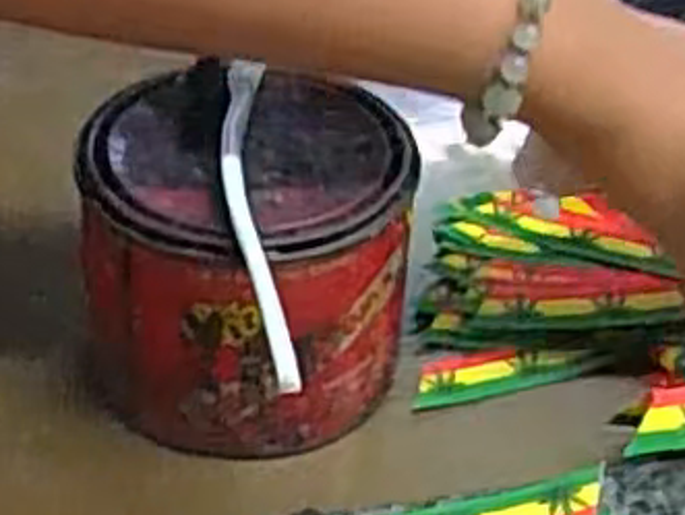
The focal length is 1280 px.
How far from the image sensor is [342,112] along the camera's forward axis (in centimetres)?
42.6

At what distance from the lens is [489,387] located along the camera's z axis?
1.466 ft

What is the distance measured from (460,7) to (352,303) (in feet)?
0.314

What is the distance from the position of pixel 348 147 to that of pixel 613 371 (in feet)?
0.418

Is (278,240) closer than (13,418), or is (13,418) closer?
(278,240)

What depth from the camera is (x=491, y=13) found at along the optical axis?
13.75 inches

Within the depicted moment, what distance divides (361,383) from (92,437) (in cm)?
9.1

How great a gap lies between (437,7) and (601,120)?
0.188 ft

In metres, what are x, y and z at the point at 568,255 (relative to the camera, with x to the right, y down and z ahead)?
(0.087, -0.001, 0.490)

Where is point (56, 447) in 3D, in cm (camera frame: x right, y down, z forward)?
(-9.3, 6.2, 42.4)

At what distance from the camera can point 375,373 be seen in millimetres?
420

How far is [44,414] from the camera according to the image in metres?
0.431

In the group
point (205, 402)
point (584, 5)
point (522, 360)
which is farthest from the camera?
point (522, 360)

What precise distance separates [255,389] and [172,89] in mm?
105

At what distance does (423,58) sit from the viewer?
350 mm

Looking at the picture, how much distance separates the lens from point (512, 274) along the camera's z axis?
0.482m

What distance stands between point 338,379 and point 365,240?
5.4cm

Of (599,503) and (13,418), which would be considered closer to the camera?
(599,503)

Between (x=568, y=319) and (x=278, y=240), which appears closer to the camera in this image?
(x=278, y=240)

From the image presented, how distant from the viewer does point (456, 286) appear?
475mm

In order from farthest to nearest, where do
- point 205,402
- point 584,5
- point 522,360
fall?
point 522,360
point 205,402
point 584,5

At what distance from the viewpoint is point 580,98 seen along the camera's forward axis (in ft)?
1.161

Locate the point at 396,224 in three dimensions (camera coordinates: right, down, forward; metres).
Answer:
(0.016, -0.010, 0.390)
